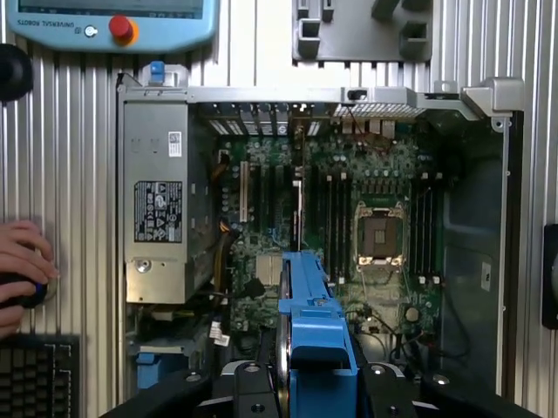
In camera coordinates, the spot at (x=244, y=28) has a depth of fifty-one centimetres.
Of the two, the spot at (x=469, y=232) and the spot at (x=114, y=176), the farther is the spot at (x=114, y=176).
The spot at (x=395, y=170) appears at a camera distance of forty-nine centimetres.
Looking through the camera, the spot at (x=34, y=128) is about fifty-three centimetres away.
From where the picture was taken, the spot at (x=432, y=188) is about forty-nine centimetres away.
